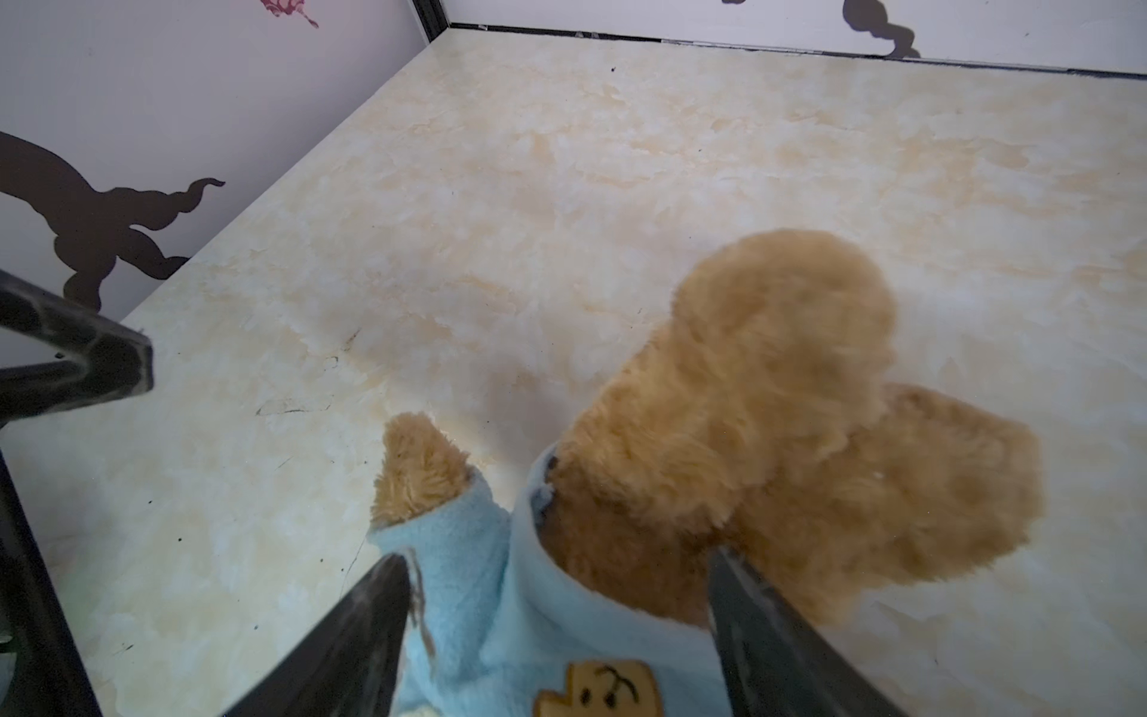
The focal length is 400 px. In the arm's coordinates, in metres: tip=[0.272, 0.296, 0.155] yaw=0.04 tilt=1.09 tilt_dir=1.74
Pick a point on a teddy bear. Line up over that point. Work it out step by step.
Teddy bear: at (750, 441)
Where the gripper would land: (577, 583)
Error right in the image ~ 0.056 m
Error up in the image ~ 0.034 m
Image right, in the arm's axes = (cos(yaw), sin(yaw)) = (cos(0.04), sin(0.04)) = (0.999, 0.040)
Image up, in the arm's axes = (-sin(yaw), cos(yaw)) = (-0.040, 0.999)
Move = error right * image right + error up * image up = 0.056 * (0.999, 0.040) + 0.034 * (-0.040, 0.999) = (0.055, 0.036) m
Goal = tip + move = (0.272, 0.296) + (0.055, 0.036) = (0.327, 0.332) m
Length of the move = sqrt(0.055**2 + 0.036**2) = 0.066 m
Already lined up (within 0.02 m)? 0.066 >= 0.02, so no
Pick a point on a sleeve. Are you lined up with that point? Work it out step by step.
Sleeve: at (451, 544)
Where the gripper would land: (577, 583)
Error right in the image ~ -0.047 m
Error up in the image ~ 0.013 m
Image right, in the arm's axes = (cos(yaw), sin(yaw)) = (cos(0.04), sin(0.04)) = (0.999, 0.040)
Image up, in the arm's axes = (-sin(yaw), cos(yaw)) = (-0.040, 0.999)
Move = error right * image right + error up * image up = -0.047 * (0.999, 0.040) + 0.013 * (-0.040, 0.999) = (-0.047, 0.011) m
Goal = tip + move = (0.272, 0.296) + (-0.047, 0.011) = (0.225, 0.307) m
Length of the move = sqrt((-0.047)**2 + 0.011**2) = 0.048 m
Lined up (within 0.02 m)? 0.048 >= 0.02, so no
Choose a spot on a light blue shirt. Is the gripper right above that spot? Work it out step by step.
Light blue shirt: at (487, 628)
Where the gripper would land: (577, 583)
Error right in the image ~ -0.035 m
Error up in the image ~ -0.011 m
Image right, in the arm's axes = (cos(yaw), sin(yaw)) = (cos(0.04), sin(0.04)) = (0.999, 0.040)
Image up, in the arm's axes = (-sin(yaw), cos(yaw)) = (-0.040, 0.999)
Move = error right * image right + error up * image up = -0.035 * (0.999, 0.040) + (-0.011) * (-0.040, 0.999) = (-0.035, -0.012) m
Goal = tip + move = (0.272, 0.296) + (-0.035, -0.012) = (0.237, 0.284) m
Length of the move = sqrt((-0.035)**2 + (-0.012)**2) = 0.037 m
Lined up (within 0.02 m)? 0.037 >= 0.02, so no
